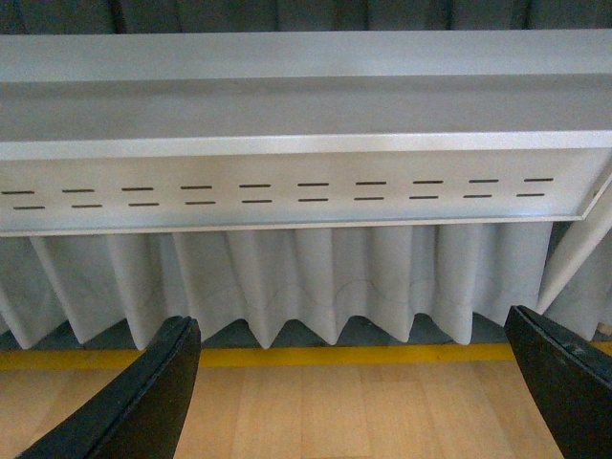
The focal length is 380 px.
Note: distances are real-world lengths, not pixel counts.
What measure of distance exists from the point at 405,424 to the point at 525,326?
2.214 ft

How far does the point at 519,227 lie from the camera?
2.203ft

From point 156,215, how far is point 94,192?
100mm

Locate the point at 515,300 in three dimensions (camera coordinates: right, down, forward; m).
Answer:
(0.370, 0.118, 0.667)

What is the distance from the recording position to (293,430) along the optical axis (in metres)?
0.66

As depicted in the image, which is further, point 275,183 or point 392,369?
point 392,369

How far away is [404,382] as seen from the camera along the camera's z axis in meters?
0.73

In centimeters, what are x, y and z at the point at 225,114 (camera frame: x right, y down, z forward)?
(-9.9, -14.6, 46.2)

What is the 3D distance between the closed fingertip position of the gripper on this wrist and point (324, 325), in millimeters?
638

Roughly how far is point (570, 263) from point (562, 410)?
0.73m

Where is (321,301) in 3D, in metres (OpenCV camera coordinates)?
(0.027, 0.120, 0.678)

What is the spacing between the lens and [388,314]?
71.9 cm

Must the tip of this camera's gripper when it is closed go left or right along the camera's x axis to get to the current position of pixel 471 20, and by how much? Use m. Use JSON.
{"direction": "right", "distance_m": 0.202}

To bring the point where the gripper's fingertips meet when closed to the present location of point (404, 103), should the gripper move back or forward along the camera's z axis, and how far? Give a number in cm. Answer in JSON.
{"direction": "forward", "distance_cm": 37.1}

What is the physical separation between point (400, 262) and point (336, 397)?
0.28 meters

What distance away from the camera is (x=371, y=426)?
663mm

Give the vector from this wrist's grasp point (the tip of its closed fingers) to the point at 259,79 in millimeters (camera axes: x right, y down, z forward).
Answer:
(-67, -218, 379)

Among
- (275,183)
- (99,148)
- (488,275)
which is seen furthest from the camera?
(488,275)

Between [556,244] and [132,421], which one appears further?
[556,244]

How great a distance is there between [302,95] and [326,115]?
0.139 feet

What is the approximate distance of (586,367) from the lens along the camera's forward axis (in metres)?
0.07

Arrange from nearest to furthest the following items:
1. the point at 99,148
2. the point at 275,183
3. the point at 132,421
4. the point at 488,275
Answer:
1. the point at 132,421
2. the point at 99,148
3. the point at 275,183
4. the point at 488,275

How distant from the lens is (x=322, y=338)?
746 mm

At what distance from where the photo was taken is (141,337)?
2.208ft

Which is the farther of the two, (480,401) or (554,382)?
(480,401)

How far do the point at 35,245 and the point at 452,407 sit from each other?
32.00 inches

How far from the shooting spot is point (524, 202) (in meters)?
0.62
